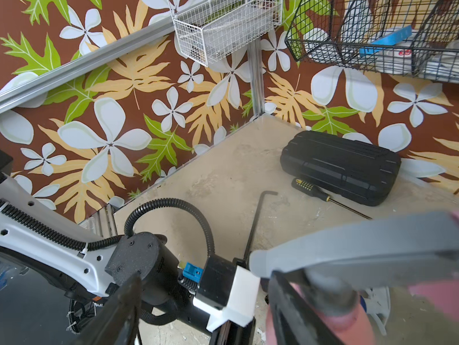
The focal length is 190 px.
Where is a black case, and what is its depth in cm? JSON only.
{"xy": [352, 168], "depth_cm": 45.8}
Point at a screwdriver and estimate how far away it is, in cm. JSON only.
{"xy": [309, 188], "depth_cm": 50.6}
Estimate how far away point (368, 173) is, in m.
0.439
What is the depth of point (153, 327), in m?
0.419
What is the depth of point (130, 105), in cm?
60.0
